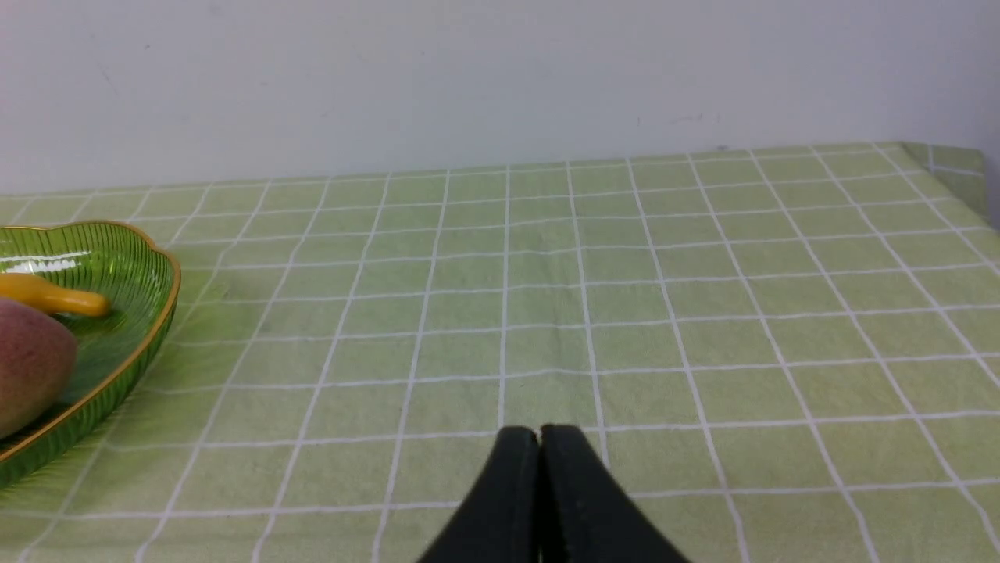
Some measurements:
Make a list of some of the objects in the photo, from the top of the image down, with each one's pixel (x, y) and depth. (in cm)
1. green bowl: [118, 262], 43.7 cm
2. orange plastic object: [37, 292], 40.6 cm
3. reddish round fruit: [38, 353], 32.8 cm

